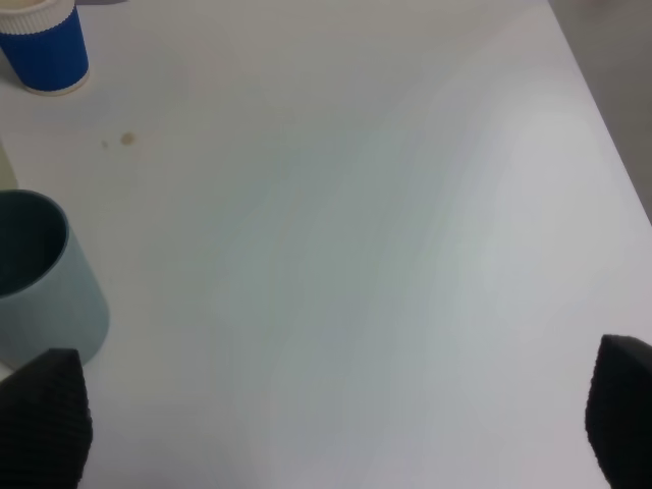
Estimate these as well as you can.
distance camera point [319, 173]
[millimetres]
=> Approximately 479 millimetres
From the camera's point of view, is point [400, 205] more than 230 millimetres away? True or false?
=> True
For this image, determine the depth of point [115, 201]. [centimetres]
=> Approximately 45.1 centimetres
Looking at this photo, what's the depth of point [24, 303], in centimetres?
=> Approximately 31.5 centimetres
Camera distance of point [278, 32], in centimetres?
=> Approximately 59.3 centimetres
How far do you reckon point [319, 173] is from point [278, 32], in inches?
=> Approximately 7.6 inches
